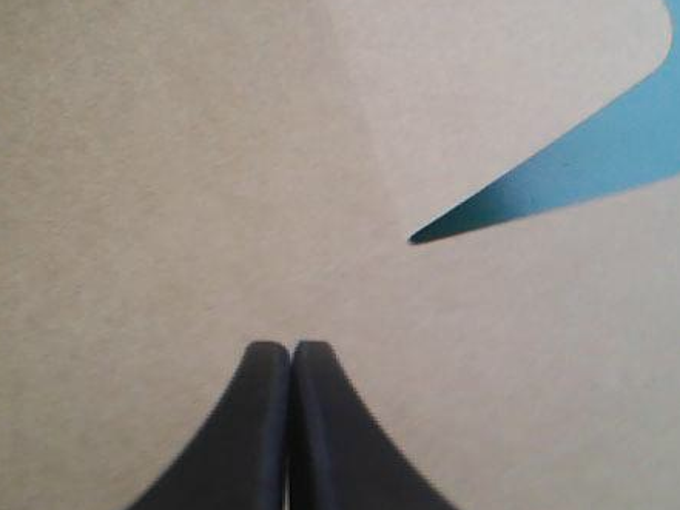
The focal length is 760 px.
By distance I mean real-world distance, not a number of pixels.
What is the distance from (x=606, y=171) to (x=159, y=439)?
0.19 meters

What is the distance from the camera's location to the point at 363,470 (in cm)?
8.4

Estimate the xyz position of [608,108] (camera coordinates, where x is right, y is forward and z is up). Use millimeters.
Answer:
(107, 313, 59)

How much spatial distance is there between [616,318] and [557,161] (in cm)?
6.6

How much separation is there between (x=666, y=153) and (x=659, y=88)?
3.2cm

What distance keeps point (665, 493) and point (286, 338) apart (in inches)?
4.84

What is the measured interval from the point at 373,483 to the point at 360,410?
0.053ft

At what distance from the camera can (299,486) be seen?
0.10 meters

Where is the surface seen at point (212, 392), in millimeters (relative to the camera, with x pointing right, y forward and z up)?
(-40, 239, -43)

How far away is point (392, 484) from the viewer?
0.08m

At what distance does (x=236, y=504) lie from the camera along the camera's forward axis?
0.08m

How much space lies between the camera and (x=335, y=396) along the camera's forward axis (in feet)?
0.33

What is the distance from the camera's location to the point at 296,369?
4.25 inches

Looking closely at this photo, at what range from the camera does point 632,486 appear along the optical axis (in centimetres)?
24.5

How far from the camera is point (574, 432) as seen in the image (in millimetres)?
249

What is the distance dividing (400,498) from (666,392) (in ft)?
0.67

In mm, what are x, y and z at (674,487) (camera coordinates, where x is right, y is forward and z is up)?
(100, 247, -70)

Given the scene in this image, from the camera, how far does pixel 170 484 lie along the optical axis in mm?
80
